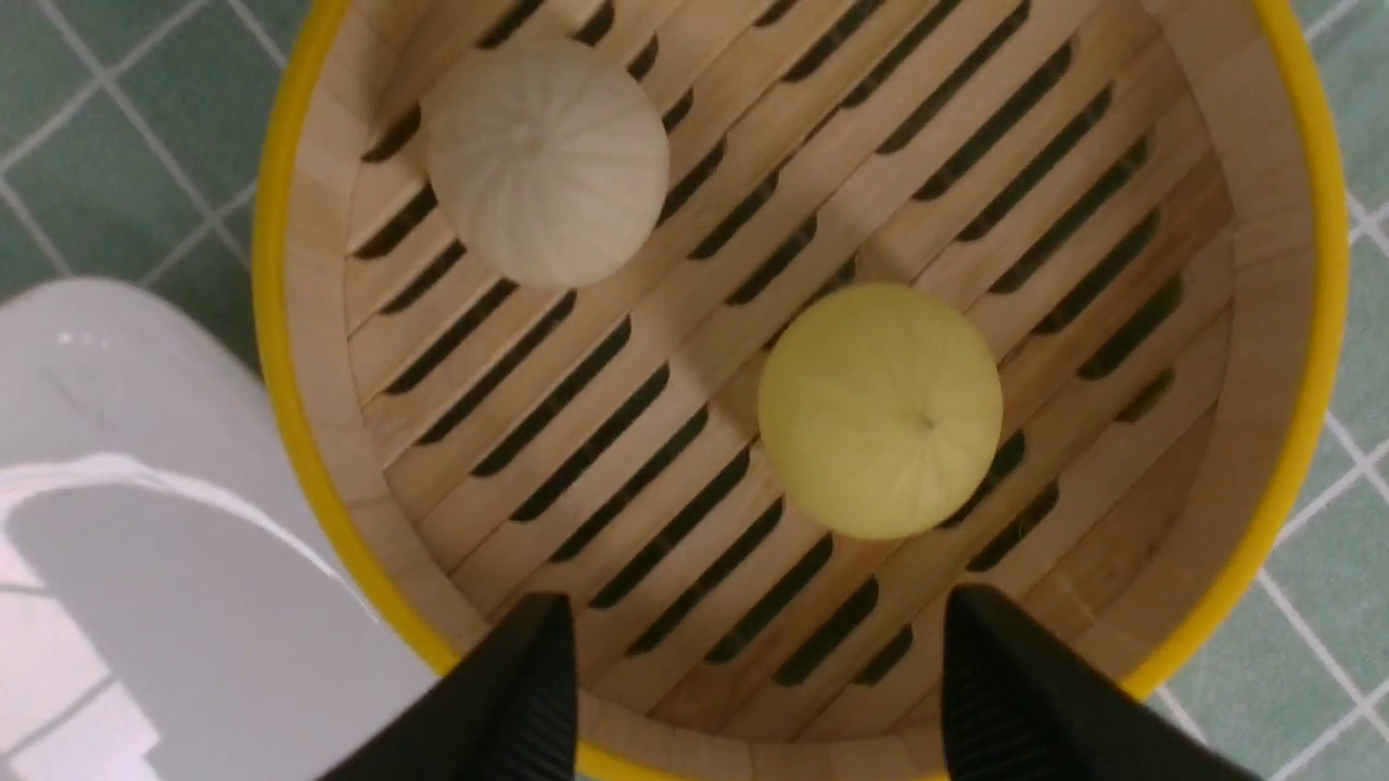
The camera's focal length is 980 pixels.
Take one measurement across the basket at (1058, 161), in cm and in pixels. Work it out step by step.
Actual span ≈ 21.5 cm
Edge pixels: (269, 390), (1329, 390)
Span in the image = 1329 - 269 = 1060 px
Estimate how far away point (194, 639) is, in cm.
26.4
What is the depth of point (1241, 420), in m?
0.211
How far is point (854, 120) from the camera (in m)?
0.228
